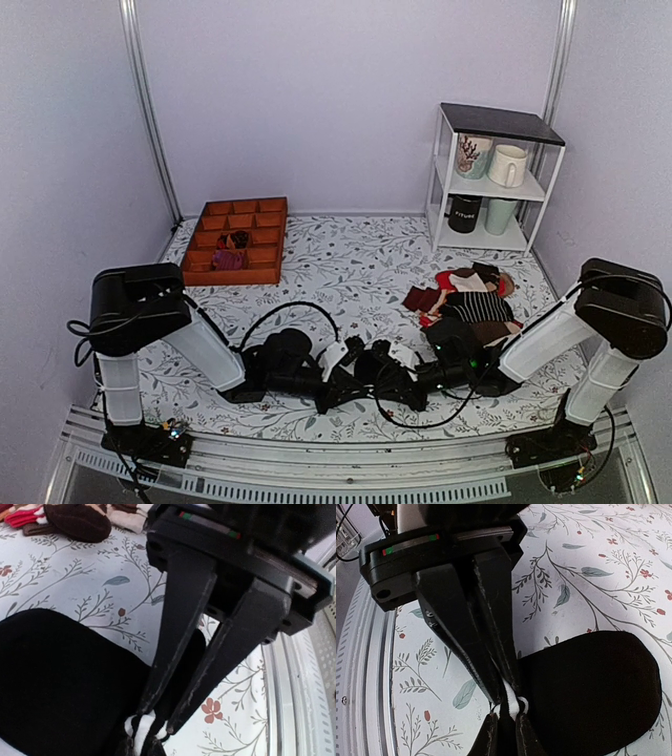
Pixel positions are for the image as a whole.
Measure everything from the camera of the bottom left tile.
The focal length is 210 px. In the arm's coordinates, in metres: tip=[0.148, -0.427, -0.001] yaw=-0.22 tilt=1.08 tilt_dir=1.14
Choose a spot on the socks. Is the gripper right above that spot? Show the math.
Socks: at (46, 693)
Going straight down, the gripper lands at: (140, 748)
Offset right in the image ≈ -0.047 m
Offset up in the image ≈ 0.023 m
Image right, in the arm's axes = (cos(yaw), sin(yaw)) = (cos(-0.22), sin(-0.22)) = (0.976, -0.218)
Image up, in the arm's axes = (-sin(yaw), cos(yaw)) = (0.218, 0.976)
Move = offset right × image right + offset up × image up = -0.047 × (0.976, -0.218) + 0.023 × (0.218, 0.976) = (-0.041, 0.033) m
Goal = tip + move = (0.148, -0.427) + (-0.041, 0.033) = (0.107, -0.394) m
Distance to move = √((-0.041)² + 0.033²) = 0.053 m
Lined up (within 0.02 m)? 0.053 ≥ 0.02, so no
